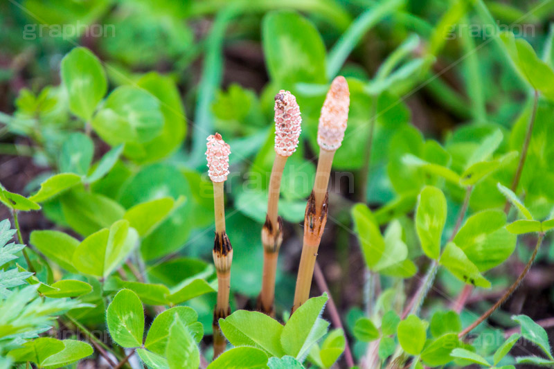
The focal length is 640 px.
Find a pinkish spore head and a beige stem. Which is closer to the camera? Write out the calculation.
Pinkish spore head: pixel (334, 115), depth ≈ 19.6 cm
Beige stem: pixel (313, 228), depth ≈ 21.8 cm
Comparison: 19.6 < 21.8
Closer to the camera: pinkish spore head
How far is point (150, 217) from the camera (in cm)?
27.4
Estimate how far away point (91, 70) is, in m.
0.32
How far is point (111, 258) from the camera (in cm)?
25.0
